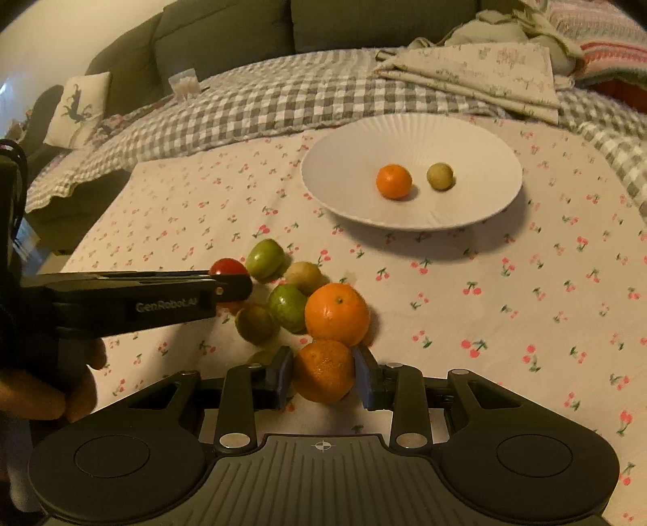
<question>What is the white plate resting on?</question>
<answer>The white plate is on a pale tablecloth printed with small red cherries.</answer>
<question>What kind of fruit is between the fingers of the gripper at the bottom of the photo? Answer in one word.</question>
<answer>Orange</answer>
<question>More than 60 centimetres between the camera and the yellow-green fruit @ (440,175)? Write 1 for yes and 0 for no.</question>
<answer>0</answer>
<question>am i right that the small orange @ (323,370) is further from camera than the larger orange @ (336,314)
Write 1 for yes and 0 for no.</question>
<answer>0</answer>
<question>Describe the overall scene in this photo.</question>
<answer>A black gripper reaches over a table covered with a cherry-patterned cloth, where a group of colourful round fruits is gathered. A white plate sits farther back, and another gripper arm with a hand near it comes in from the left. Behind the table are a checkered cloth and a dark green sofa with cushions.</answer>
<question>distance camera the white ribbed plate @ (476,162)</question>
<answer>26.3 centimetres</answer>
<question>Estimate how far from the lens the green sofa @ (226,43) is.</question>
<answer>75.2 centimetres</answer>
